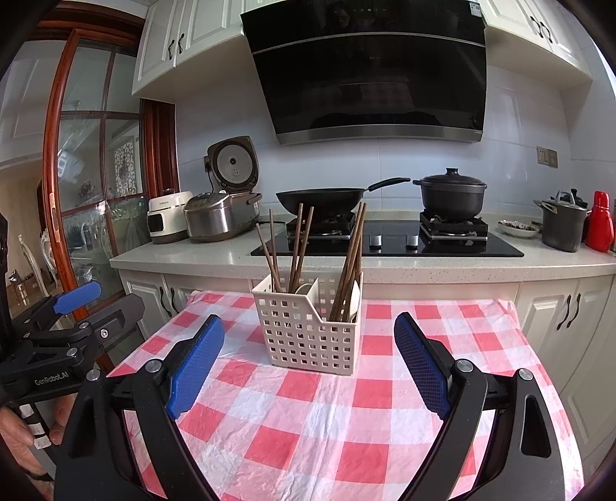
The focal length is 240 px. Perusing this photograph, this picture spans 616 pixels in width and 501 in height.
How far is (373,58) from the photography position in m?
0.610

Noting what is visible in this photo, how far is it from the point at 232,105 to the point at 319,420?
134.0 centimetres

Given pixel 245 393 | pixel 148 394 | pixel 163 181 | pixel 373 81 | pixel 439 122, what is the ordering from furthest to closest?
pixel 163 181, pixel 439 122, pixel 373 81, pixel 245 393, pixel 148 394

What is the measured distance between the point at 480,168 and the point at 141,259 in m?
1.505

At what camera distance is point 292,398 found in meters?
0.301

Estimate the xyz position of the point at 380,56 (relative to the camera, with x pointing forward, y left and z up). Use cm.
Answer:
(59.8, -25.3, 70.5)

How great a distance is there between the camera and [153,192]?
117.8 cm

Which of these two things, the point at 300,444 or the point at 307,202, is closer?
the point at 300,444

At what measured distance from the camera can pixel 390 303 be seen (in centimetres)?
52.8

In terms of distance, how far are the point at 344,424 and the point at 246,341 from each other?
25.8 cm

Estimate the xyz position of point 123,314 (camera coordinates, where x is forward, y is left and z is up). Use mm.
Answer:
(111, 116, -37)

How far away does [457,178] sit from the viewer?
603mm

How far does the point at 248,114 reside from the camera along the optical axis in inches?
40.76

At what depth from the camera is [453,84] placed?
59.5cm

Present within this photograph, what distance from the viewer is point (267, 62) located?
0.677 m

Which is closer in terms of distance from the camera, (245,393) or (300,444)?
(300,444)

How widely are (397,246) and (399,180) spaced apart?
33.9 centimetres

